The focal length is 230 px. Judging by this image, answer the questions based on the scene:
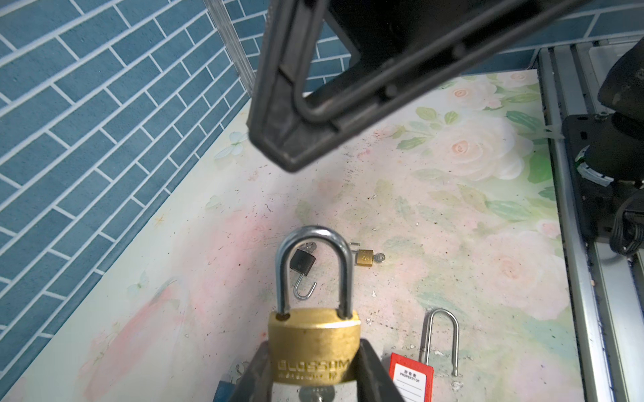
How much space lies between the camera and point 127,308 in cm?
39.5

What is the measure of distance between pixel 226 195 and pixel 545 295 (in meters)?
0.511

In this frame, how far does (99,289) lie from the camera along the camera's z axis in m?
0.443

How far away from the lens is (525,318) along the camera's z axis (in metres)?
0.227

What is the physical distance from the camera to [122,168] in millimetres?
489

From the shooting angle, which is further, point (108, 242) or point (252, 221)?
point (108, 242)

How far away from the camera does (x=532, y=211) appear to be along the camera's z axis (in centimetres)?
28.2

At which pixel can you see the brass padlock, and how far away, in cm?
(316, 330), 8.2 cm

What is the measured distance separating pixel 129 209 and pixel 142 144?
0.461 ft

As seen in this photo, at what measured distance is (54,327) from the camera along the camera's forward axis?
1.423 ft

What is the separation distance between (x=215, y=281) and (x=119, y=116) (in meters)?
0.398

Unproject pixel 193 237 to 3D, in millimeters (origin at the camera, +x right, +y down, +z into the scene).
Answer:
(-236, 32, 445)

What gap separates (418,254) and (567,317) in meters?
0.141

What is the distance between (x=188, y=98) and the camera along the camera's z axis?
589 mm

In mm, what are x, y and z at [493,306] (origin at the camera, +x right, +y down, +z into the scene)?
(192, 87, 240)

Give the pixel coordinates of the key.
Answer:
(316, 392)

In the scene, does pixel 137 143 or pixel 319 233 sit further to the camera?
pixel 137 143

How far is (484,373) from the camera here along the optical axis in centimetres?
21.4

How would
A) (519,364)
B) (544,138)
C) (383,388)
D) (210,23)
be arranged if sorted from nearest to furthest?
1. (383,388)
2. (519,364)
3. (544,138)
4. (210,23)
